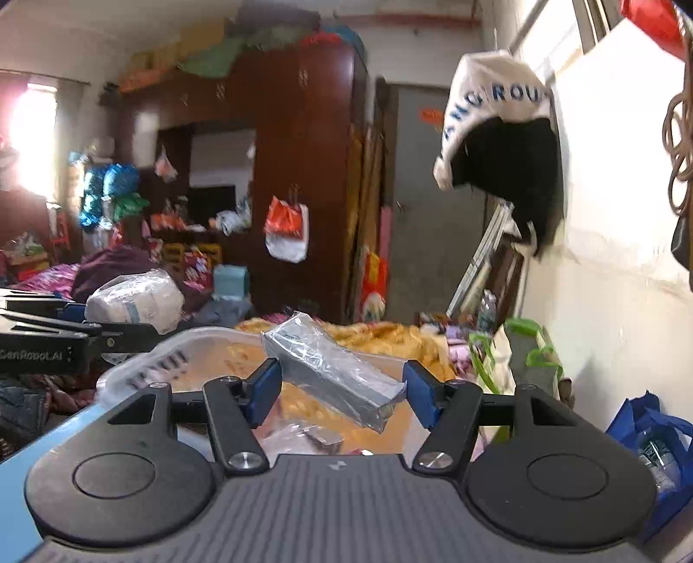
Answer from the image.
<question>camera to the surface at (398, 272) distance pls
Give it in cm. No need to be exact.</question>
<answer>263</answer>
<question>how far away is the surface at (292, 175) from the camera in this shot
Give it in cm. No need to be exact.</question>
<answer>232</answer>
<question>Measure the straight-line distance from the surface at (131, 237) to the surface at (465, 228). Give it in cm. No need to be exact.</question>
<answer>296</answer>
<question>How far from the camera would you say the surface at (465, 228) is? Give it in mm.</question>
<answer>2440</answer>
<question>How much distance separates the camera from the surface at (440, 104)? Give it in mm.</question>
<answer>2207</answer>
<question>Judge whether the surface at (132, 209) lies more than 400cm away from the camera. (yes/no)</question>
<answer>no</answer>
